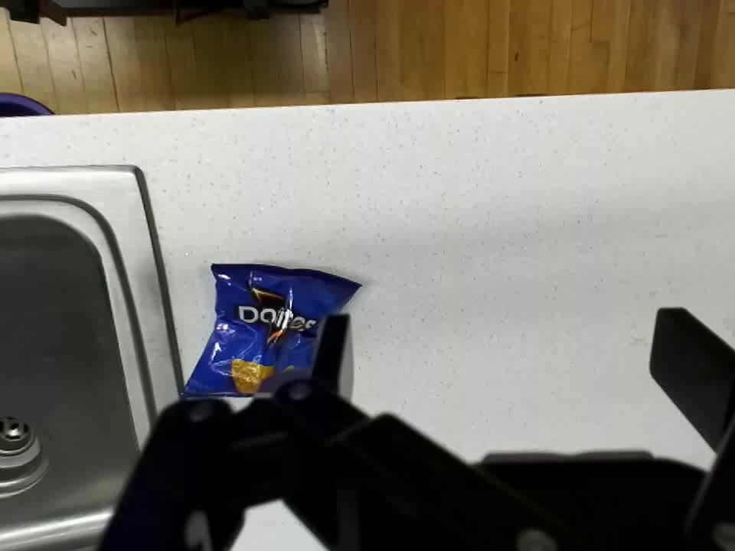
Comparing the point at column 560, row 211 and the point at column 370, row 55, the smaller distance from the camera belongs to the point at column 560, row 211.
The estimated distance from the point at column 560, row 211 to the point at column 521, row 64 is 0.97m.
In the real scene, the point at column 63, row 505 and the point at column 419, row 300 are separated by 0.51m, point to point.
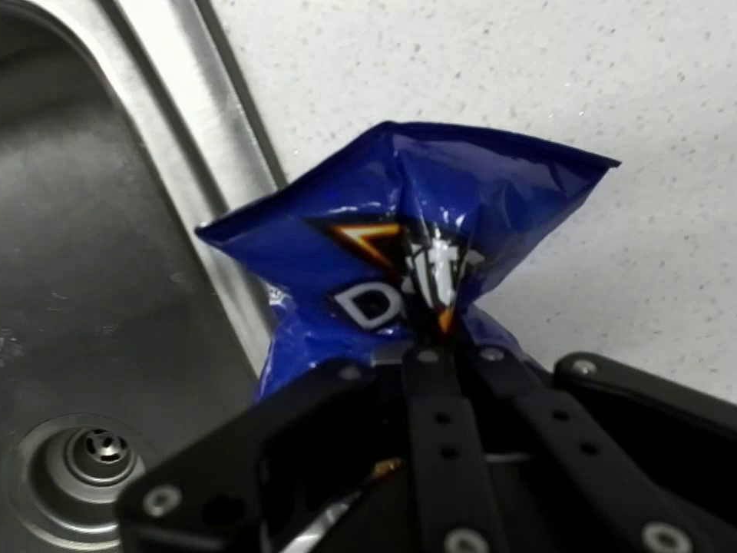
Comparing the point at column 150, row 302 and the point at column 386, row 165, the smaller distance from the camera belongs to the point at column 386, row 165.
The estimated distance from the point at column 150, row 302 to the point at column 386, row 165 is 0.28m.
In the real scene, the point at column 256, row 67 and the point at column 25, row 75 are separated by 0.18m, point to point.
